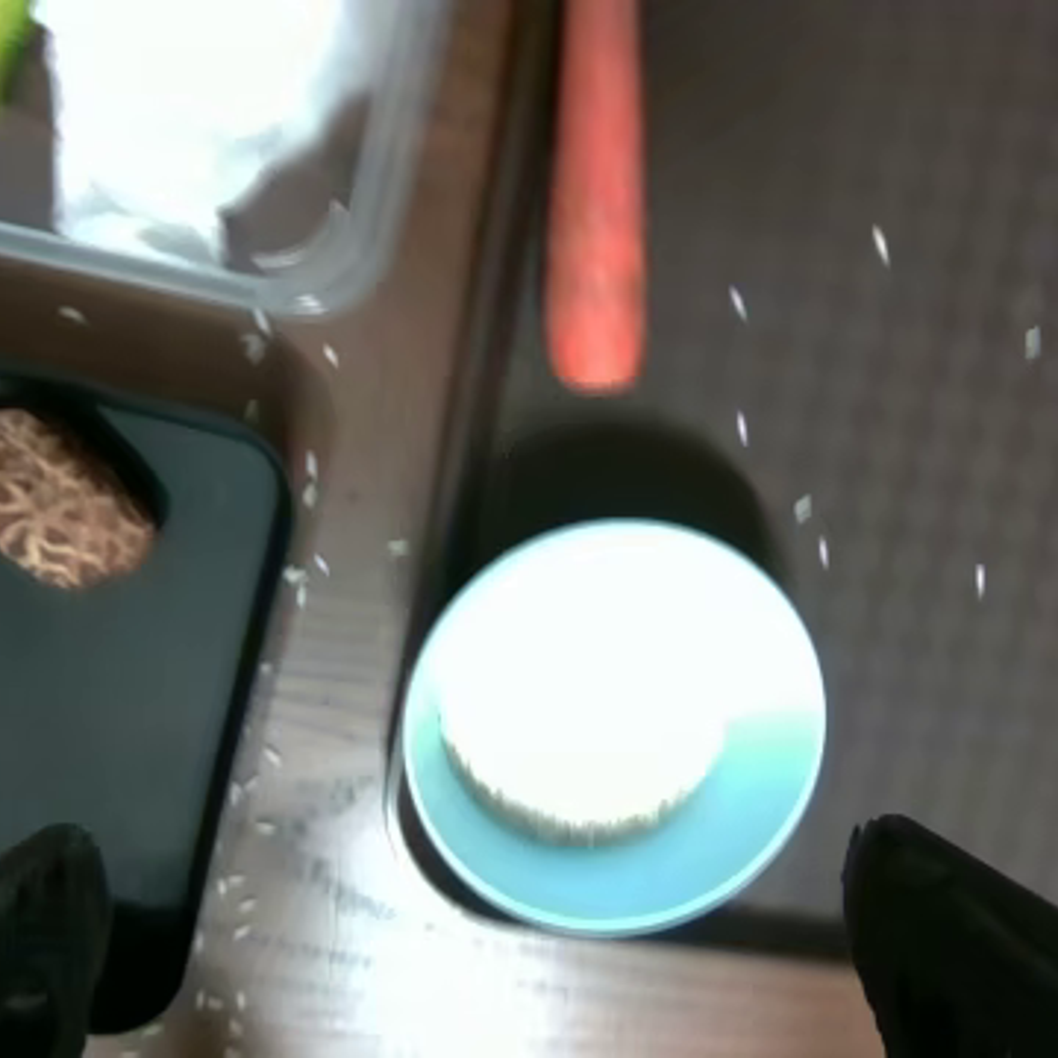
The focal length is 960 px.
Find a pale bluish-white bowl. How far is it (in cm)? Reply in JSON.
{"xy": [603, 589], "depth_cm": 29.0}
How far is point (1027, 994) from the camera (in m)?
0.07
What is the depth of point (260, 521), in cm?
29.7
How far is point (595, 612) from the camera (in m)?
0.29
